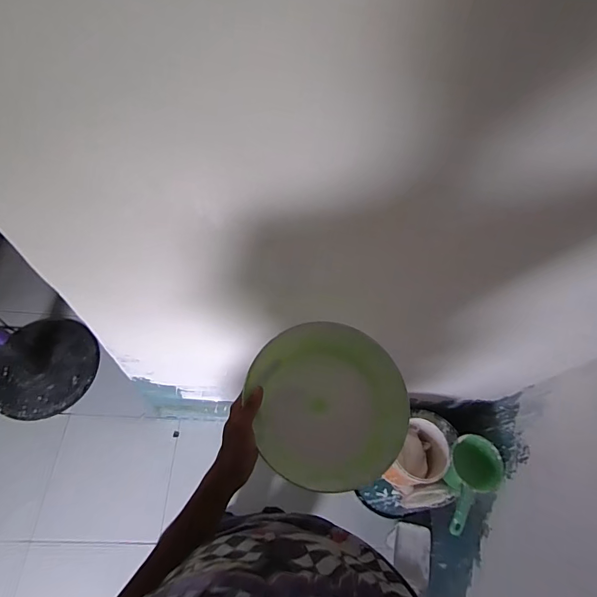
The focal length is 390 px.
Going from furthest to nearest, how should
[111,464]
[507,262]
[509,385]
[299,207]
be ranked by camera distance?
[111,464]
[509,385]
[299,207]
[507,262]

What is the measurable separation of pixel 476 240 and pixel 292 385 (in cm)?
39.3

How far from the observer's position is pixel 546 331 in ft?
2.969

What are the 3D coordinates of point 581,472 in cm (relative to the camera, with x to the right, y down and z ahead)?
(60.5, 37.3, 83.5)

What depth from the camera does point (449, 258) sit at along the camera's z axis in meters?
0.709

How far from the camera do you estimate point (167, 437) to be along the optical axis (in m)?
1.490

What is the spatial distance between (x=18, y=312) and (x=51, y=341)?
28.3 cm

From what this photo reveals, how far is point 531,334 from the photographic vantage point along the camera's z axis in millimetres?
936

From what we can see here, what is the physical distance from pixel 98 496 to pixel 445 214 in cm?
150.9

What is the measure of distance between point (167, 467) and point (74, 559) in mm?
407

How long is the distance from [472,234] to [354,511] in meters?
1.174

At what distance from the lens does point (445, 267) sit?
0.723 meters

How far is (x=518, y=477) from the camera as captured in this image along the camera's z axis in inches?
40.21

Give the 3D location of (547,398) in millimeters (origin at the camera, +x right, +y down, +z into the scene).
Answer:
(612, 245, 962)

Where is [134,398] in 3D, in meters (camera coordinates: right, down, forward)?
(-0.649, 0.394, 1.547)

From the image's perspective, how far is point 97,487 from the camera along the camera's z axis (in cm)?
144.1

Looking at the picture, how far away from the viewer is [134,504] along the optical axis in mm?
1420

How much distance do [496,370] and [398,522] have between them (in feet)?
2.356

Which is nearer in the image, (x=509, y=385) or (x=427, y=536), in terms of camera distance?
(x=509, y=385)

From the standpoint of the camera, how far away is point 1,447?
1456 mm

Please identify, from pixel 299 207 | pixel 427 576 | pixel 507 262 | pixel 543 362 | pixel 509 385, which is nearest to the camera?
pixel 507 262

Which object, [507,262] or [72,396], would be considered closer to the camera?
[507,262]

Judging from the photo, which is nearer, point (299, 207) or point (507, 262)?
point (507, 262)
